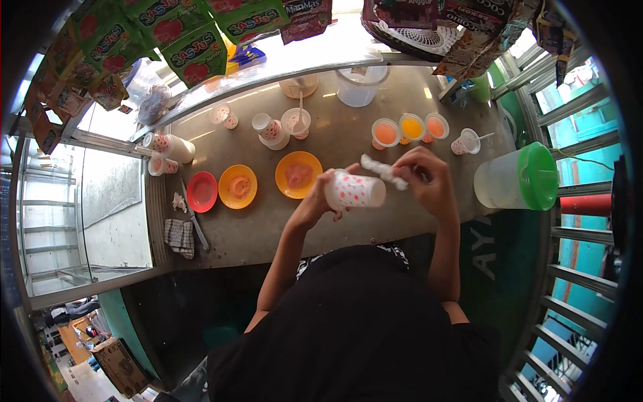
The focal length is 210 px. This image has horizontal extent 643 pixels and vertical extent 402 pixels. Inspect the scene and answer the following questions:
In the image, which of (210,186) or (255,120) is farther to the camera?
(210,186)

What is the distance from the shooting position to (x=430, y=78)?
1.634 ft

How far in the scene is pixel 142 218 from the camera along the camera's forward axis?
19.42 inches

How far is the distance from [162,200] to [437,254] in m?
0.79

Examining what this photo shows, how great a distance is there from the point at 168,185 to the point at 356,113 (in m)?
0.67

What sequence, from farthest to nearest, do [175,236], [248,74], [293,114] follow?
[175,236] → [293,114] → [248,74]

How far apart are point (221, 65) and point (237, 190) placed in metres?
0.41

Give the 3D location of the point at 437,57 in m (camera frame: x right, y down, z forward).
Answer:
(0.238, -0.288, 0.264)

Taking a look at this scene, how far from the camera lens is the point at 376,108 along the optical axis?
52.4 cm

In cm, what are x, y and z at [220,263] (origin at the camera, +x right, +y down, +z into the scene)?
(-28.5, 17.2, 56.8)

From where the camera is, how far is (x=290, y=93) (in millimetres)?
523

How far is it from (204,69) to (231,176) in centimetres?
39.7

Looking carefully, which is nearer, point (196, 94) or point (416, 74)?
point (196, 94)

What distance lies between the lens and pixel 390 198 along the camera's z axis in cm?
51.4

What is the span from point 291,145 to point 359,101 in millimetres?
224

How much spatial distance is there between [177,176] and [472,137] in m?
0.93

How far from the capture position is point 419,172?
30.9cm

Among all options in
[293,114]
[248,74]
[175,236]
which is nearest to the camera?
[248,74]

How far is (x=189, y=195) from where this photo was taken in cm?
56.5

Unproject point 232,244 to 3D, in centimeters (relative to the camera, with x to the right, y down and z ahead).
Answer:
(-23.4, 10.7, 55.6)

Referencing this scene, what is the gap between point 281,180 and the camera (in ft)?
1.76

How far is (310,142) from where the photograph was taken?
1.776ft
